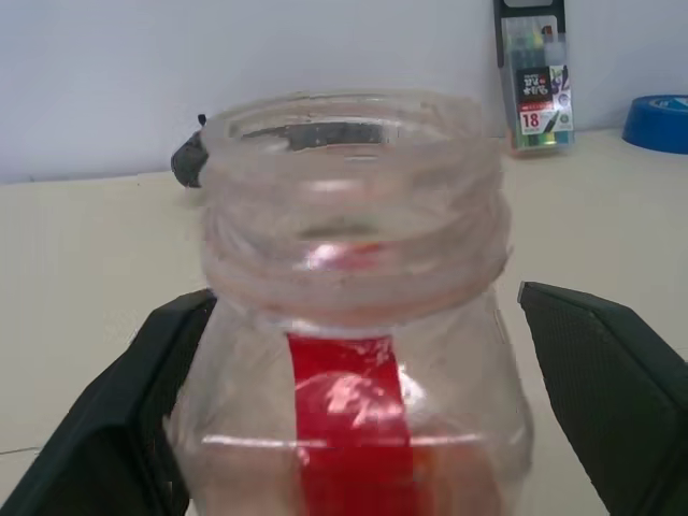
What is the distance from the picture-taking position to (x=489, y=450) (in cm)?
7.6

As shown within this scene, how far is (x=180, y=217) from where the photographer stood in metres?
0.371

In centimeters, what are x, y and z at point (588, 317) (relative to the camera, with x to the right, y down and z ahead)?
(4.4, 1.0, 7.6)

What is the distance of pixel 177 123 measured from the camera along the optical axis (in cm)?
48.9

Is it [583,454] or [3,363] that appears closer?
[583,454]

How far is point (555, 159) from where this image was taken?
0.491 meters

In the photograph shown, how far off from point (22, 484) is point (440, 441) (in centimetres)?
6.2

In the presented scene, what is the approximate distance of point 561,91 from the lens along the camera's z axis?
0.477 metres

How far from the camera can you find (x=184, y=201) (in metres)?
0.400

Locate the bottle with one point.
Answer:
[355,324]

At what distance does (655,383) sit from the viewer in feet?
0.199

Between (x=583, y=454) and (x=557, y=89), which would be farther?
(x=557, y=89)

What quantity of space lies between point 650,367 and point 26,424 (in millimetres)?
255

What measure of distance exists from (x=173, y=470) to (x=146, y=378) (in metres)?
0.019

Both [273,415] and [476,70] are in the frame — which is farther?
[476,70]

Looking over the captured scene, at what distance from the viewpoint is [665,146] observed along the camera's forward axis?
1.604 feet

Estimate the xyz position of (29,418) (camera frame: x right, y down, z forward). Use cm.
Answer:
(-15.6, 7.9, 20.8)

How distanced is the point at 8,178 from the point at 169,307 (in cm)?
57.6
